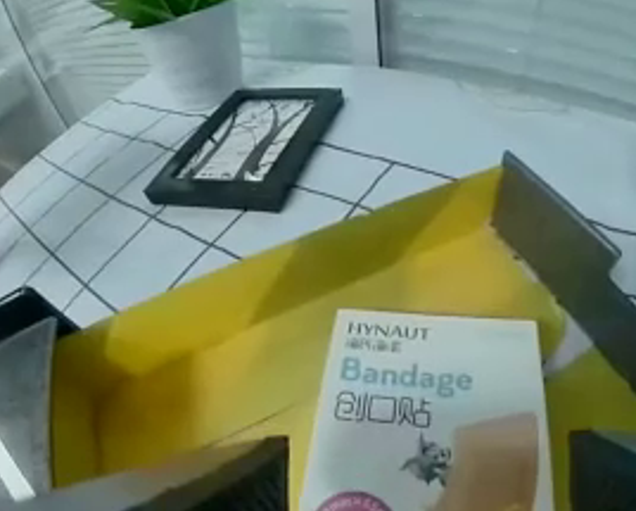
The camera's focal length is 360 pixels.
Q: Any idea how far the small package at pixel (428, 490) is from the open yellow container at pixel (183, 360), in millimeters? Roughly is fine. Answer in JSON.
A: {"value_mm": 134}
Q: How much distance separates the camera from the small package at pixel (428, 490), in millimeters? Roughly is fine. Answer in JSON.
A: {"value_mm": 105}
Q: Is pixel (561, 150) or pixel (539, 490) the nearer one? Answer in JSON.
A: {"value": "pixel (539, 490)"}
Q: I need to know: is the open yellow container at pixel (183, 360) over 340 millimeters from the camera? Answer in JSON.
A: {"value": false}
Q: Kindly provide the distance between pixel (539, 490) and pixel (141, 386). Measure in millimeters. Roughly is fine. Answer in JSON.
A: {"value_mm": 187}
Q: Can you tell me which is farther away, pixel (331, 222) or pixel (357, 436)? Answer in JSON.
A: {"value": "pixel (331, 222)"}
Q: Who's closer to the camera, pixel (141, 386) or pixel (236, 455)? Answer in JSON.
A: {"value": "pixel (236, 455)"}
